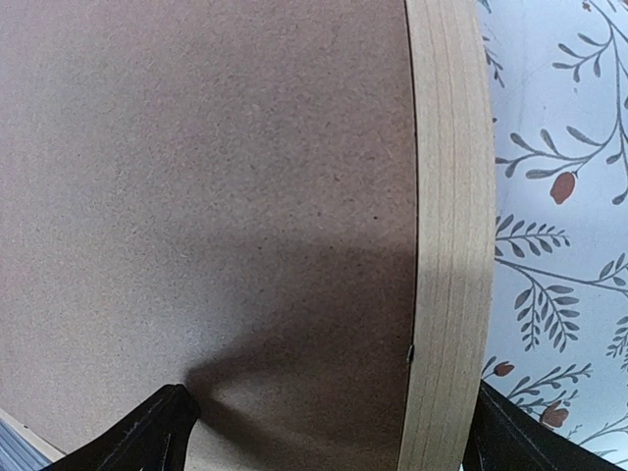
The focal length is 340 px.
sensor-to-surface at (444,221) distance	7 cm.
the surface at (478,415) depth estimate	8 cm.
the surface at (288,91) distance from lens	9 cm.
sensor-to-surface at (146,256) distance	10 cm.
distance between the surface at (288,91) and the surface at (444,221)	5 cm.
